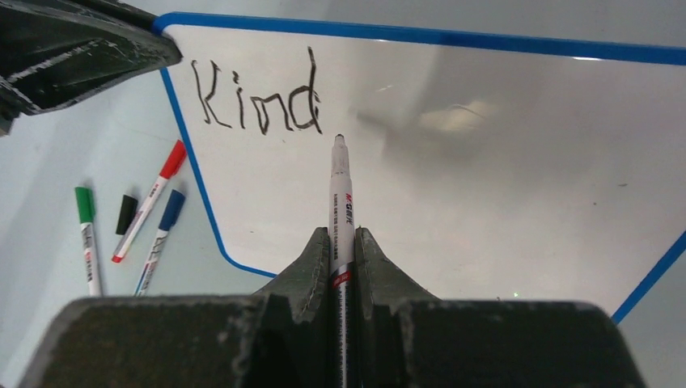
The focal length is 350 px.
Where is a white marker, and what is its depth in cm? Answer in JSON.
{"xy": [341, 222], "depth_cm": 13.6}
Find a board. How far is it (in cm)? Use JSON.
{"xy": [515, 132], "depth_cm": 17.1}
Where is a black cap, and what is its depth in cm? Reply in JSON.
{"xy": [129, 202], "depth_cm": 36.4}
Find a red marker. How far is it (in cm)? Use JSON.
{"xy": [175, 155], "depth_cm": 36.2}
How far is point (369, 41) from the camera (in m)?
0.163
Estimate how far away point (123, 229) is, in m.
0.360
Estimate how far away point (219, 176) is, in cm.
25.1
